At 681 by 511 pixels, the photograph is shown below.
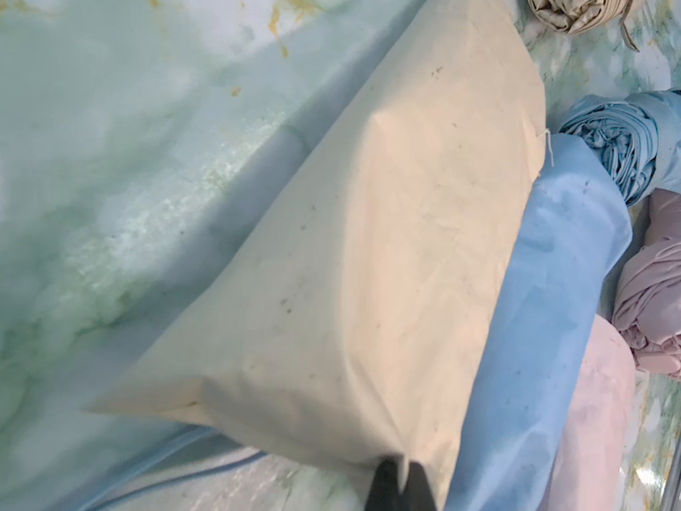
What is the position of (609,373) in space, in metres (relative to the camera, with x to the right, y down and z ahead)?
(0.130, 0.053, 0.202)

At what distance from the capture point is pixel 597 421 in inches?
7.56

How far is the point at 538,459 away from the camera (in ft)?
0.46

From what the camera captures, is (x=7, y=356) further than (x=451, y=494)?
No

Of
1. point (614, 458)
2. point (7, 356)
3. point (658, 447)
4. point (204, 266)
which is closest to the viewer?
point (7, 356)

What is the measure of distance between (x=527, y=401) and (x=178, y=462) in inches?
4.09

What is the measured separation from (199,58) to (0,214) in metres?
0.06

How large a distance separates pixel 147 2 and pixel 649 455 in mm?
370

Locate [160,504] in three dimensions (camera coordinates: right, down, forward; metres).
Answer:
(-0.043, 0.057, 0.117)

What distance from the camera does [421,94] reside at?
0.13 meters

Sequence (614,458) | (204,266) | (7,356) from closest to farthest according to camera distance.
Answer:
(7,356) → (204,266) → (614,458)

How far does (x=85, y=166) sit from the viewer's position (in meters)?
0.11

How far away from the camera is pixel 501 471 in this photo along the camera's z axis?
13.5 centimetres

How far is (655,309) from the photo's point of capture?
0.23 m

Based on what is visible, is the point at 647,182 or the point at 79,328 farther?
the point at 647,182

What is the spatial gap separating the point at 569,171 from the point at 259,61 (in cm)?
13.0

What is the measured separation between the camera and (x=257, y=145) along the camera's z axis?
13.2 cm

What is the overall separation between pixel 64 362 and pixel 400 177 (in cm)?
9.0

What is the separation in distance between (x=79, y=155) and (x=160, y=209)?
2.0 centimetres

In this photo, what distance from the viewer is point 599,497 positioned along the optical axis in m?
0.18

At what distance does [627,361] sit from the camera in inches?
8.43

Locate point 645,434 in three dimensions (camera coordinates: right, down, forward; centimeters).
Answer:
(21.1, 11.6, 28.8)
